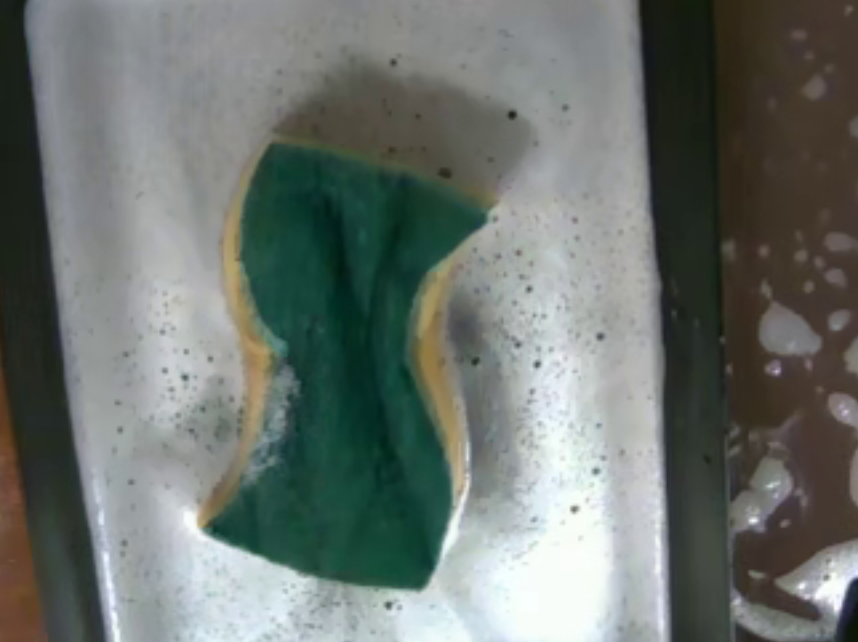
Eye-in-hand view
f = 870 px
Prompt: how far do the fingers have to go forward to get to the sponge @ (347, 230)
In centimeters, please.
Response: 15.3 centimeters or so.

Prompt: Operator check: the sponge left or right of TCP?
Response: Left, as far as I can tell.

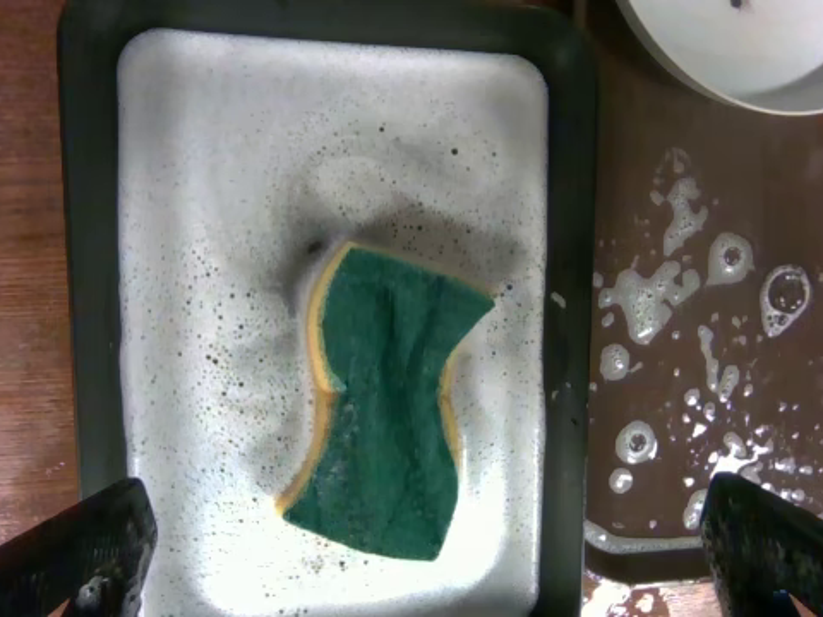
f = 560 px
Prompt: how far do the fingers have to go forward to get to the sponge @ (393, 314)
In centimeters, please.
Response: 12.5 centimeters or so.

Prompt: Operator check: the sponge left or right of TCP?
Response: Left, as far as I can tell.

